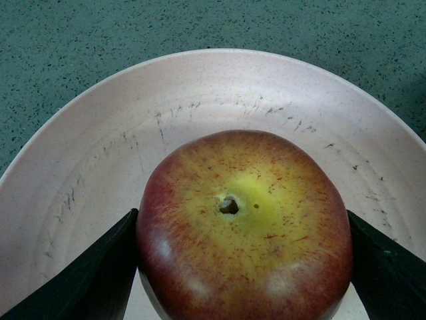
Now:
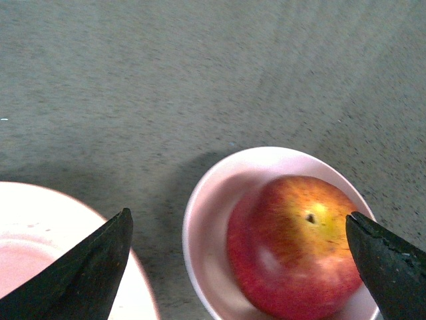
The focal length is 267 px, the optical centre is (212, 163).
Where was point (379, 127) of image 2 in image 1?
out of view
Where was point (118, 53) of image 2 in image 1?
out of view
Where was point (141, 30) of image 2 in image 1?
out of view
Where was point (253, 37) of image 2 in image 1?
out of view
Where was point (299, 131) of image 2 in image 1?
out of view
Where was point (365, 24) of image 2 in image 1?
out of view
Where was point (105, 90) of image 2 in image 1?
out of view
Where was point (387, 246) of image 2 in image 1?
on the gripper
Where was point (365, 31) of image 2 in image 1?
out of view
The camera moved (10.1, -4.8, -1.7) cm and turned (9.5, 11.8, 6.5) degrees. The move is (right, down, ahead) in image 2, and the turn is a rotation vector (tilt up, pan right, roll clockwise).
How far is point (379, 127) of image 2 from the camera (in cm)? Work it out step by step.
Match in image 1: out of view, so can't triangulate
Estimated depth ~ 28.0 cm
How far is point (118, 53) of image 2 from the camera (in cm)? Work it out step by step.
Match in image 1: out of view, so can't triangulate
Estimated depth ~ 29.3 cm
